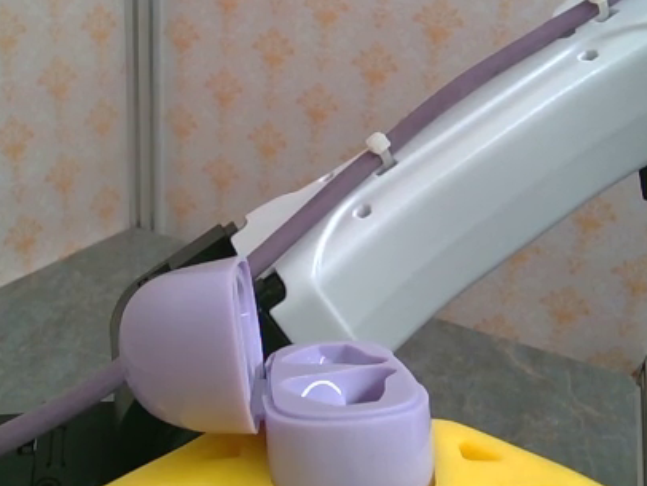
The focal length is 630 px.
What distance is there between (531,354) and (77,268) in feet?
1.856

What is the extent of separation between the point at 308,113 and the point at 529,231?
0.631 metres

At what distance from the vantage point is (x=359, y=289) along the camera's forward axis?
0.650 ft

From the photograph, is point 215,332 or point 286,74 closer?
point 215,332

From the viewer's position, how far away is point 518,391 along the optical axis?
64.8 centimetres

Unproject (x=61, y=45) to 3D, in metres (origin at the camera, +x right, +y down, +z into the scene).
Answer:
(-0.322, -0.243, 0.771)

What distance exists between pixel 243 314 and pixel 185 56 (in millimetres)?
853

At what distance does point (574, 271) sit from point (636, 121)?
56.3 cm

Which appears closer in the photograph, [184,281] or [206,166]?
[184,281]

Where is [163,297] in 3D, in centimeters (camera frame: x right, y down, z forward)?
(-1.9, 0.6, 7.5)

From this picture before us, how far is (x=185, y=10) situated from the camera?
33.12 inches

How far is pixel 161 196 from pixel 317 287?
815 mm

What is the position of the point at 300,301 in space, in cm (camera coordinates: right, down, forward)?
(-0.7, 1.8, 19.0)

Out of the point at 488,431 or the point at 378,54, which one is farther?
the point at 378,54

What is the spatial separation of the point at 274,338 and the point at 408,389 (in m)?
0.118

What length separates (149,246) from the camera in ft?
2.893

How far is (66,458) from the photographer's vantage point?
213 mm

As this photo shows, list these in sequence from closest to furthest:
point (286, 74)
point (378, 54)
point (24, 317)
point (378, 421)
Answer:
point (378, 421) → point (24, 317) → point (378, 54) → point (286, 74)

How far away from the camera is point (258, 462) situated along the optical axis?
7.5cm

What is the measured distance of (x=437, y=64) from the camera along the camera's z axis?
0.727 metres

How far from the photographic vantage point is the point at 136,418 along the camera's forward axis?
0.609ft

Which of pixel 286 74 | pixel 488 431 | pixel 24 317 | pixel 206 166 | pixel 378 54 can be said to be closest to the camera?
pixel 488 431

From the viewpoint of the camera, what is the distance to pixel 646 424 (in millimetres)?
615
